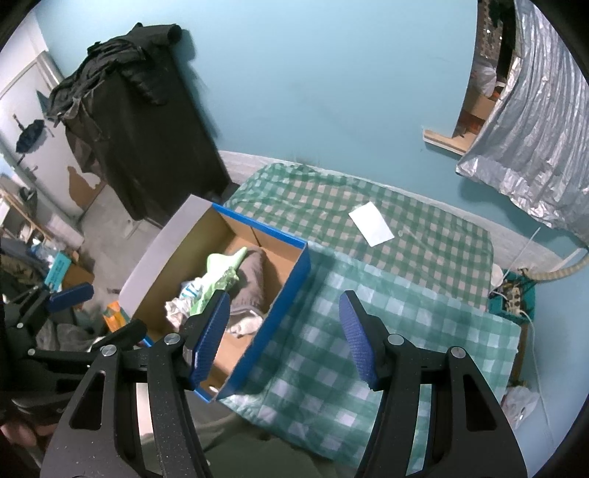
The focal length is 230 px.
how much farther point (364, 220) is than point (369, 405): 57 cm.
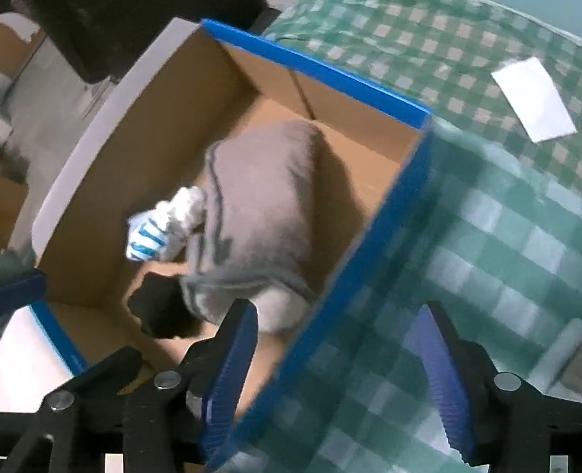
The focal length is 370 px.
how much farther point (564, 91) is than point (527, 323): 31 cm.
